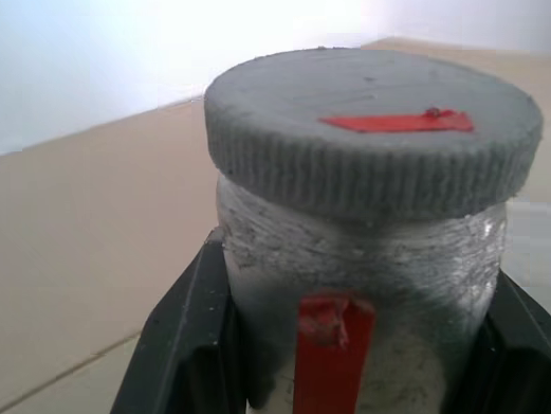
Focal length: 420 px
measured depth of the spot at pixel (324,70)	6.8 centimeters
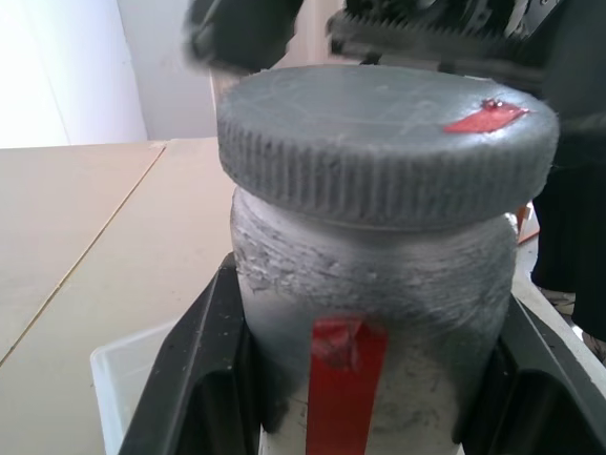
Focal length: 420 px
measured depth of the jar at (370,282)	5.3 centimeters
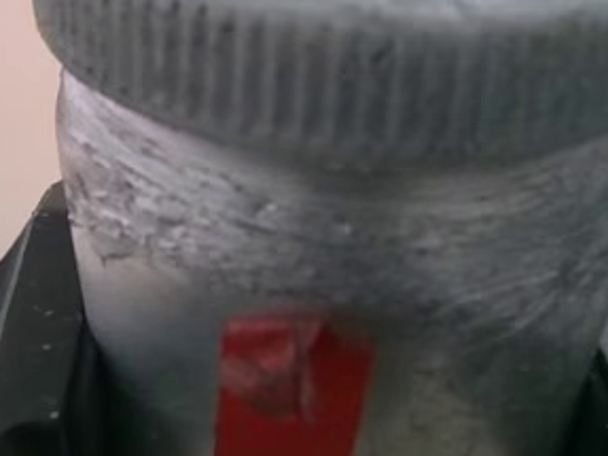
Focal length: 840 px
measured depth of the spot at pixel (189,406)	6.2 centimeters
